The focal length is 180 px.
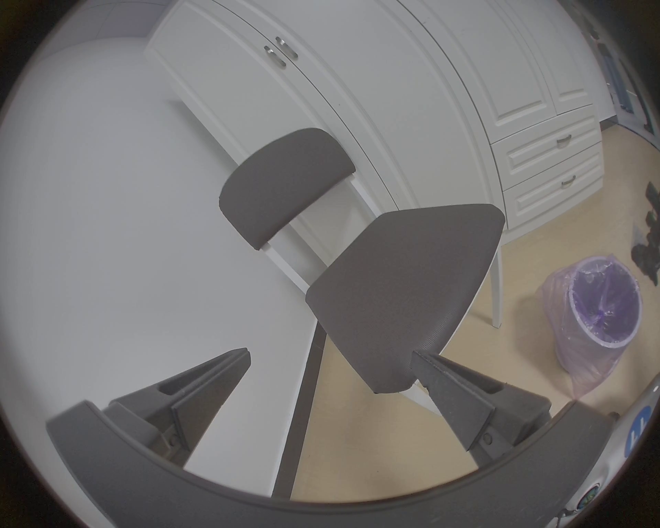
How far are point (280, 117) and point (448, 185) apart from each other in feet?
1.996

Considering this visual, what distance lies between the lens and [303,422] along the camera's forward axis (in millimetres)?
575

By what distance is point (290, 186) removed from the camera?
1.444ft

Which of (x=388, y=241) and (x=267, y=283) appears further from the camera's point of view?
(x=267, y=283)

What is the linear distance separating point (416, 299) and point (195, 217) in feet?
2.623

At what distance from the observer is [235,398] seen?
458 mm

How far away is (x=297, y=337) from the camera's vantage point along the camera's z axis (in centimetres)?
78.8

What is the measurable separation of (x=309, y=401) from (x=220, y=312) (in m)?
0.531

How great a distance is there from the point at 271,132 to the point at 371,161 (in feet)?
1.152

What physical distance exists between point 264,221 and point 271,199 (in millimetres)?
59

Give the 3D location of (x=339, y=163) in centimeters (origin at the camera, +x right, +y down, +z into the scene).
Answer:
(3.2, -29.8, 48.1)

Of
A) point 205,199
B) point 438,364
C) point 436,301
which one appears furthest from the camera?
point 205,199

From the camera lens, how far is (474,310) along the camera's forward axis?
529 mm

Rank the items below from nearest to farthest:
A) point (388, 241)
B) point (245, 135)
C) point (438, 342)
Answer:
point (438, 342), point (388, 241), point (245, 135)

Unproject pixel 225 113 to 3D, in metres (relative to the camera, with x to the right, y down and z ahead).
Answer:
(-0.374, -0.548, 0.464)

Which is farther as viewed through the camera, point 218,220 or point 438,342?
point 218,220

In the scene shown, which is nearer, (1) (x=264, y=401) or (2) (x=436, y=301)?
(2) (x=436, y=301)

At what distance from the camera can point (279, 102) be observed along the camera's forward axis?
43.7 centimetres

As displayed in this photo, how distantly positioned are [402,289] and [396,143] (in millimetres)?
471

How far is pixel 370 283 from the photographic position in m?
0.341

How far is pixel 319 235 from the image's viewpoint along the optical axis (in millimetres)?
728

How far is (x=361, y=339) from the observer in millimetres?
258

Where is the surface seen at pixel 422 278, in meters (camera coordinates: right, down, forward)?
(0.150, 0.022, 0.266)
